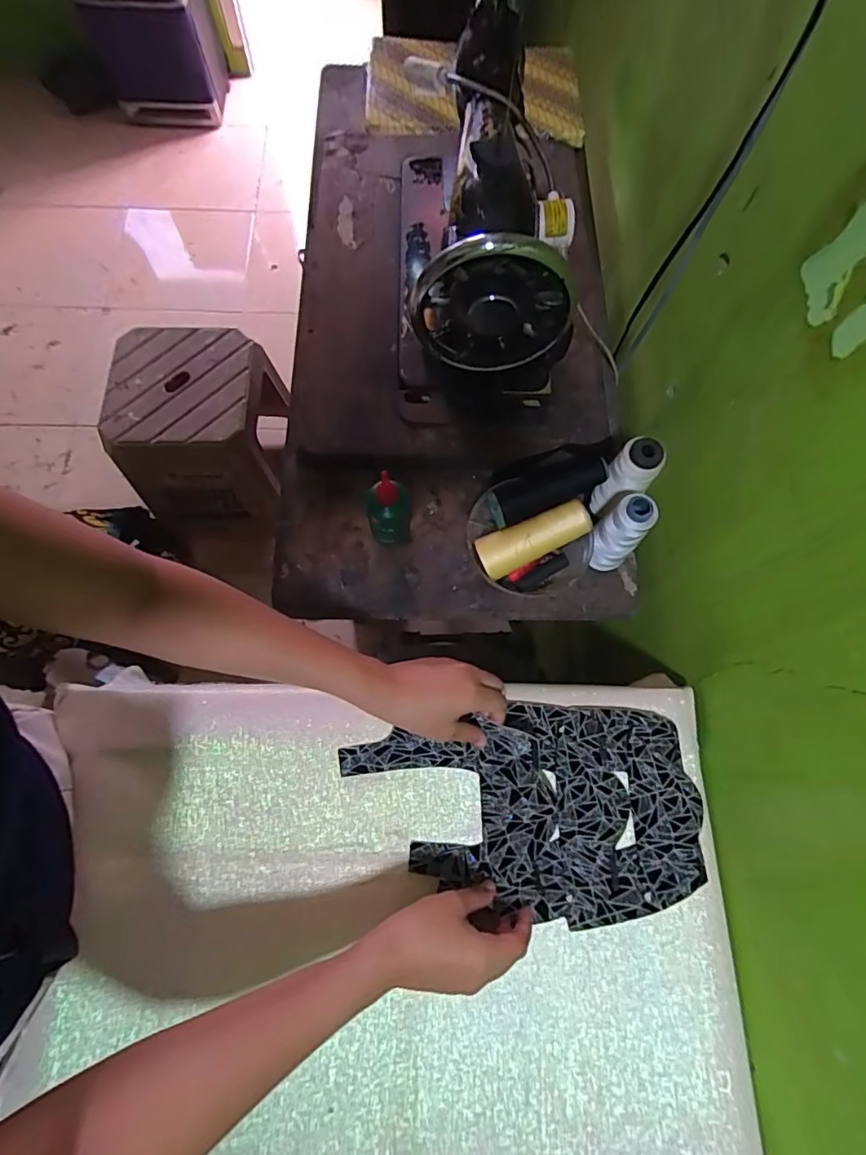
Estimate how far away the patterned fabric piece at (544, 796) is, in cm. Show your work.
Edges: (342, 776), (688, 776)
Actual span ≈ 30.9 cm
Span in the image = 688 - 342 = 346 px
Focal length ≈ 530 px
Distance = focal length × actual span / span in the image = 530 × 30.9 / 346 = 47.3 cm
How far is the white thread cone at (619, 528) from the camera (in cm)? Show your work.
Edges: (648, 496), (590, 569)
Actual span ≈ 9.0 cm
Span in the image = √((648 - 590)² + (569 - 496)²) = 93 px
Distance = focal length × actual span / span in the image = 530 × 9.0 / 93 = 51.3 cm
